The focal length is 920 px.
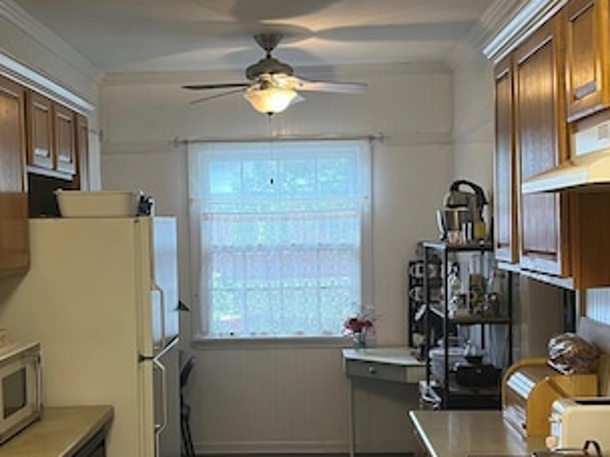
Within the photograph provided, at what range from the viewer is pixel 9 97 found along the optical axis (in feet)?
11.8

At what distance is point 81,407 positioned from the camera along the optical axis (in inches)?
143

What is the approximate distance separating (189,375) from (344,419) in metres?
1.10

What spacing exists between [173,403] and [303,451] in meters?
2.01

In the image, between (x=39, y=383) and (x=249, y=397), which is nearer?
(x=39, y=383)

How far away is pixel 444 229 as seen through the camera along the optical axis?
4648 mm

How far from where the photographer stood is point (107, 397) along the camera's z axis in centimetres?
365

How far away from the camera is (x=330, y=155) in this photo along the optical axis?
20.7 ft

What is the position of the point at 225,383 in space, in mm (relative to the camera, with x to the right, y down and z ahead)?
(-547, 1071, 6284)

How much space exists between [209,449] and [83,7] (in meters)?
3.29

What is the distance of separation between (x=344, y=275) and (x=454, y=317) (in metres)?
1.85

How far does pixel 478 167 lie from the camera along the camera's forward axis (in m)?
5.47

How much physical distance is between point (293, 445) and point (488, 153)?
2461mm

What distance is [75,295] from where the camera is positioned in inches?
144

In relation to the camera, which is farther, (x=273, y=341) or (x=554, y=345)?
(x=273, y=341)

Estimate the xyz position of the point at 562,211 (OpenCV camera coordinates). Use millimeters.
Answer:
(710, -45, 2617)

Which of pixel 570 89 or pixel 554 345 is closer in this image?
pixel 570 89

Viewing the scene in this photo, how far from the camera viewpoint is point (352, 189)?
20.6 feet

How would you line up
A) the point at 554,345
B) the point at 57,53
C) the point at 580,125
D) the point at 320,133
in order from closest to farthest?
1. the point at 580,125
2. the point at 554,345
3. the point at 57,53
4. the point at 320,133

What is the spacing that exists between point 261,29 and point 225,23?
0.78ft

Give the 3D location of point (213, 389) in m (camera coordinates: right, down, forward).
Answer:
(-0.63, 1.11, 6.28)

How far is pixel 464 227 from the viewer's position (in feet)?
15.0

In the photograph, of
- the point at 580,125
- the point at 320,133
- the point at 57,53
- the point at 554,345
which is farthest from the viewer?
the point at 320,133
